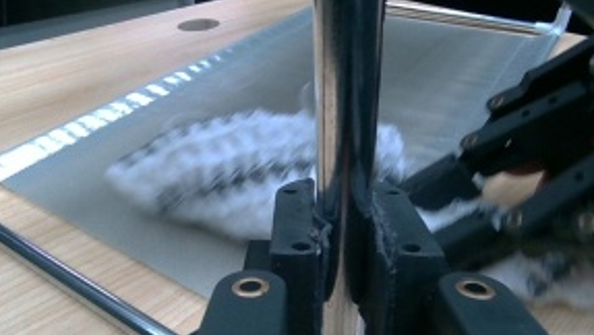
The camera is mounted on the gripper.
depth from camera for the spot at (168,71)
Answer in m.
0.428 m
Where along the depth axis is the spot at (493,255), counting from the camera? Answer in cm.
16.0 cm
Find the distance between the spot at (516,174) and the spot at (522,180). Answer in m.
0.063 m
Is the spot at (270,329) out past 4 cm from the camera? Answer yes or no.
yes
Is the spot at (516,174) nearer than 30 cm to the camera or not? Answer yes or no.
yes
